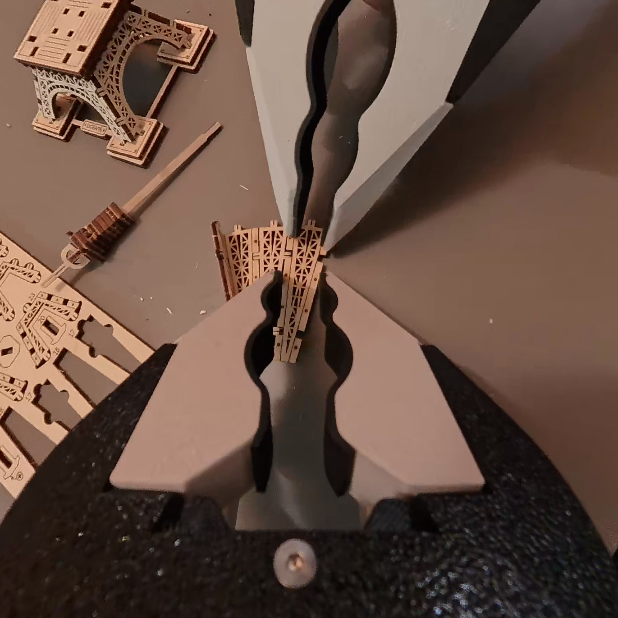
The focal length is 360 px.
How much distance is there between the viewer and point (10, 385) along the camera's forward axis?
0.173 meters

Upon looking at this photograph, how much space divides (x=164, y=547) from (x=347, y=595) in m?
0.026

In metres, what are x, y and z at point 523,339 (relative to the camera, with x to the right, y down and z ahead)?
(0.078, 0.011, 0.135)

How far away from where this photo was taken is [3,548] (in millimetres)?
53

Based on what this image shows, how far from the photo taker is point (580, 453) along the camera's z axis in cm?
12.4

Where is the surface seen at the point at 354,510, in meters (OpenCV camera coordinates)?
(0.016, 0.074, 0.134)

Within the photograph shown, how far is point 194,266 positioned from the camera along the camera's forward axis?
0.170 metres

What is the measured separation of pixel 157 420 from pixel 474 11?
0.126 m

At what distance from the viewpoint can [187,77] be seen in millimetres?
195

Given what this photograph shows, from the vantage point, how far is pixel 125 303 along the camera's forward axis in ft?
0.568

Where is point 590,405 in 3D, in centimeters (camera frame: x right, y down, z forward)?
(9.6, 3.3, 12.7)

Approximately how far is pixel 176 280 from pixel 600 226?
0.573 ft

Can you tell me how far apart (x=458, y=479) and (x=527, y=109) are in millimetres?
156

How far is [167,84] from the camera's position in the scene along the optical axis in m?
0.193

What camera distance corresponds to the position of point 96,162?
0.195m

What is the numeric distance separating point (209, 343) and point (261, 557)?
0.056m

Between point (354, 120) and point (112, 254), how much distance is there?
13.4cm

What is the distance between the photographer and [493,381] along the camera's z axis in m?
0.134
